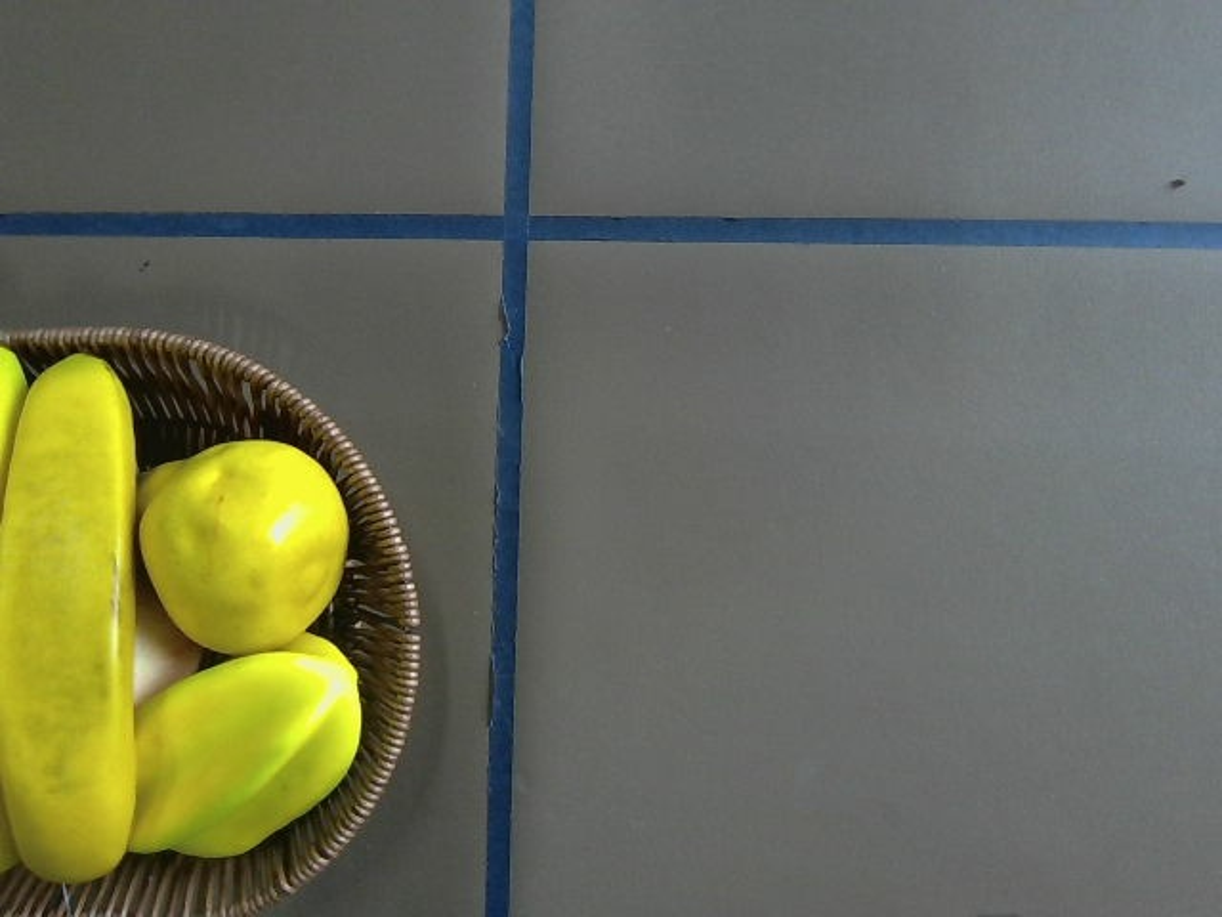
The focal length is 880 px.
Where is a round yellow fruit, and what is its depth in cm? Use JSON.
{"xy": [243, 543], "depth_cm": 28.6}
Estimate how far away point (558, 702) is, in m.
0.36
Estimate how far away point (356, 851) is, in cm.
36.8
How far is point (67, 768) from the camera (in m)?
0.27
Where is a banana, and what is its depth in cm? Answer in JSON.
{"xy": [67, 610], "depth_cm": 27.5}
